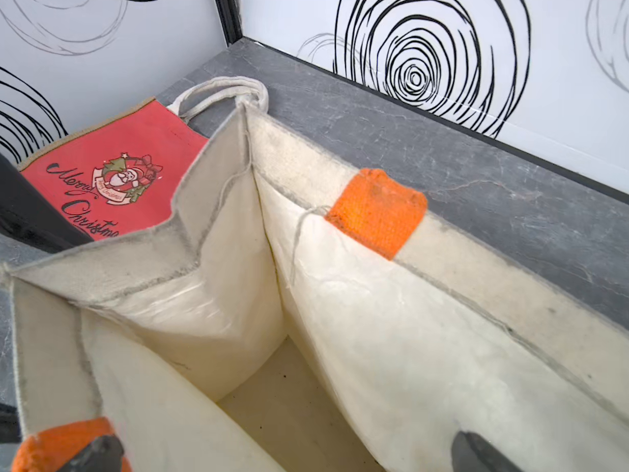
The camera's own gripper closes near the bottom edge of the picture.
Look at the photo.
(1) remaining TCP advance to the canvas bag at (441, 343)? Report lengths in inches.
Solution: Approximately 2.7 inches
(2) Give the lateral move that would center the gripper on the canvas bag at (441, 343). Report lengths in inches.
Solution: 2.9 inches to the right
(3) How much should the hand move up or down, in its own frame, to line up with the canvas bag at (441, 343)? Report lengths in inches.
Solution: 0.8 inches down
